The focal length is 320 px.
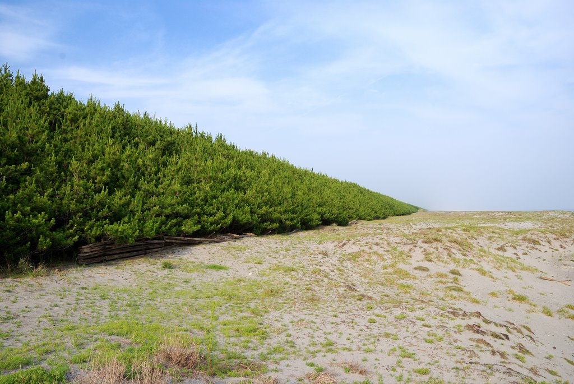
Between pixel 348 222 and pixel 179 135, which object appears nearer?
pixel 179 135

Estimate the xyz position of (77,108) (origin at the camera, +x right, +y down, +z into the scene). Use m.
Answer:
(-8.09, -3.22, 12.46)

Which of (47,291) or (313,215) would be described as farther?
(313,215)

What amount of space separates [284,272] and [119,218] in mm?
6109

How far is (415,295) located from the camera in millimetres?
9906

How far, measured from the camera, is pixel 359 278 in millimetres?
11453

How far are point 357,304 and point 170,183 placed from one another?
29.7ft

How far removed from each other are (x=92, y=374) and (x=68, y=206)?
24.4ft

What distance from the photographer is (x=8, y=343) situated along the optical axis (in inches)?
189

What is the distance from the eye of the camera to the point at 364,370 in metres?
4.95

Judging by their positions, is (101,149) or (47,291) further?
(101,149)

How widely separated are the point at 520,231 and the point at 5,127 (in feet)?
79.9

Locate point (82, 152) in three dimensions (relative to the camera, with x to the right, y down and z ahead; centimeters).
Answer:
(-699, -134, 1107)

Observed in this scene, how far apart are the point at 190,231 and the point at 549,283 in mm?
14167

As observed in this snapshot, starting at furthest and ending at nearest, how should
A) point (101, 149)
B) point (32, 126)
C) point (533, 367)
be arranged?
point (101, 149) → point (32, 126) → point (533, 367)

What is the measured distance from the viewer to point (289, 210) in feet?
64.7

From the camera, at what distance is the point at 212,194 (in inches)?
602

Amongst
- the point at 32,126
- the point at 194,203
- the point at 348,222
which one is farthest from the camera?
the point at 348,222

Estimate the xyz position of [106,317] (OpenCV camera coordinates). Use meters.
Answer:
(-3.59, 2.48, 6.43)

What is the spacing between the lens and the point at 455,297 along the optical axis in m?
9.81

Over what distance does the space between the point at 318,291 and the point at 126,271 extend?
19.5 feet

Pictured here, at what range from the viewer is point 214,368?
4.58 meters

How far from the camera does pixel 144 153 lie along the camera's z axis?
14.3 metres
